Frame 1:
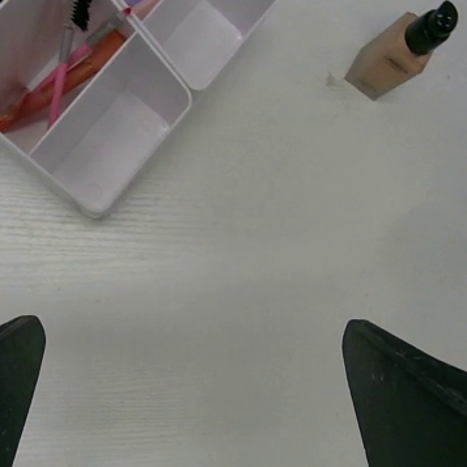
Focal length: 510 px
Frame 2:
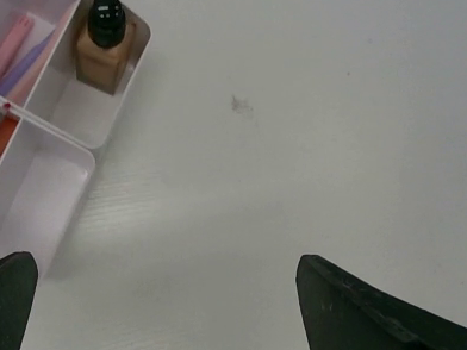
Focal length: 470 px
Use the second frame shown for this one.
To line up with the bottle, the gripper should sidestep left.
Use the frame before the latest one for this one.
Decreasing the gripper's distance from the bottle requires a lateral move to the right.
